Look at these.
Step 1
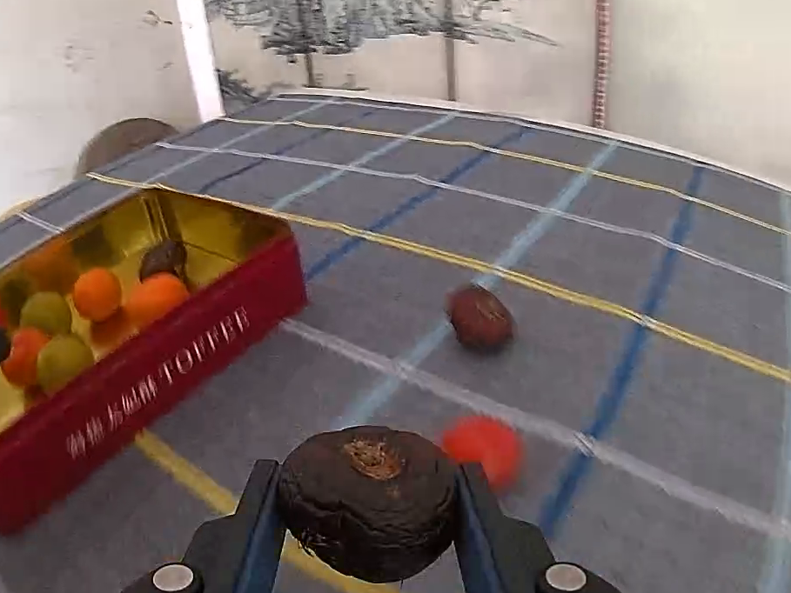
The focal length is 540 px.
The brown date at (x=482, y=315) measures thirty-two millimetres across.
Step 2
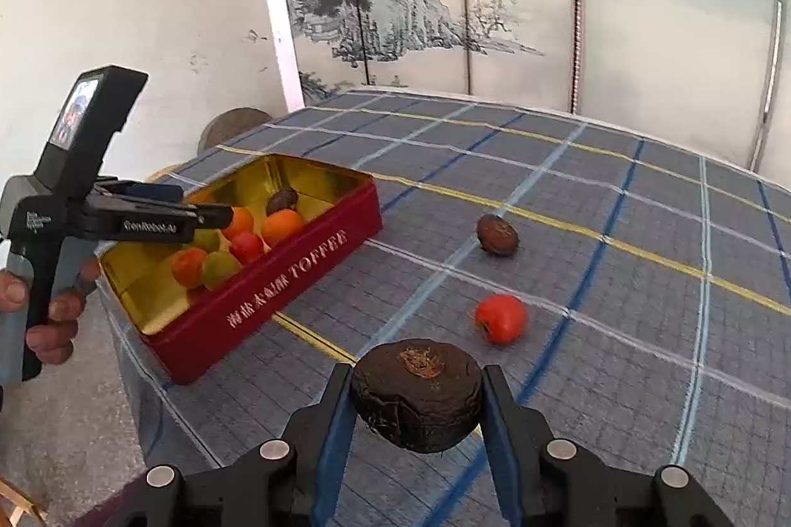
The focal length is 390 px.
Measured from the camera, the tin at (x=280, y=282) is two hundred eighty millimetres away.
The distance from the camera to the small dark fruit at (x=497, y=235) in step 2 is three hundred seven millimetres.
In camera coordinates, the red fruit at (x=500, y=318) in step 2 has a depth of two hundred thirty-four millimetres.
